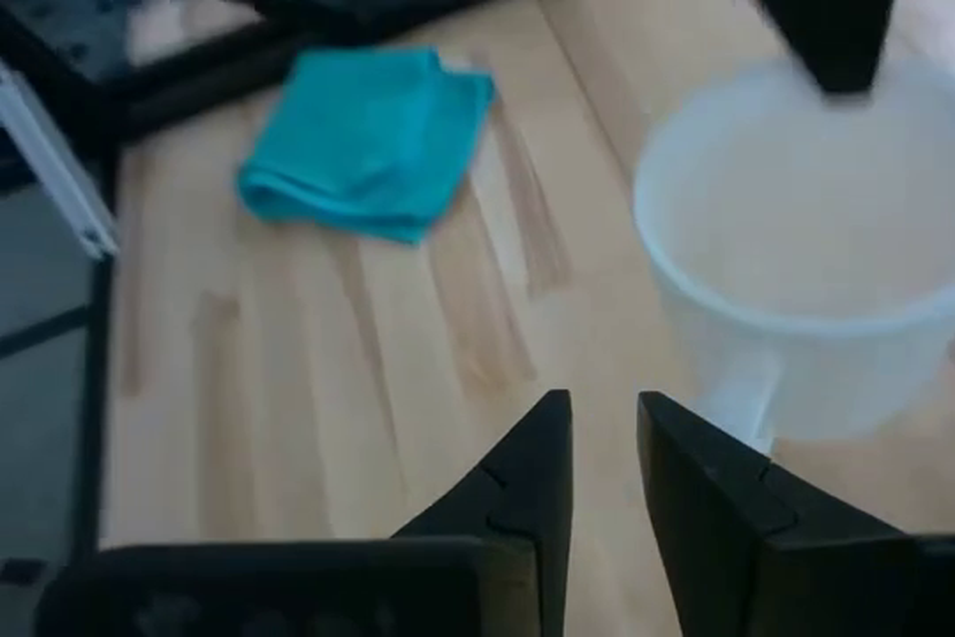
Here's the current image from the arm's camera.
**Question:** If the gripper wants to line up with the white mug, which way should it move laterally?
[a] left
[b] right
**Answer:** [b]

**Question:** Destination is the white mug. Moving the teal cloth at (356,167) there: closer to the camera or farther from the camera?
[a] farther
[b] closer
**Answer:** [b]

**Question:** If the teal cloth at (356,167) were picked up and set down at the white mug, which way would it have moved across the image: left or right?
[a] left
[b] right
**Answer:** [b]

